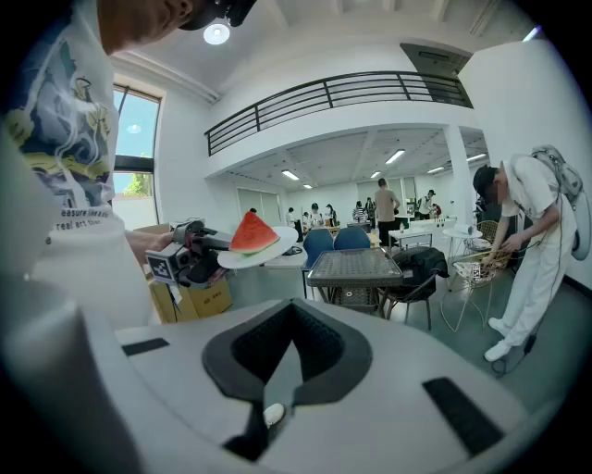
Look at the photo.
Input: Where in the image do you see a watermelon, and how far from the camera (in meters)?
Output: (254, 233), 0.23 meters
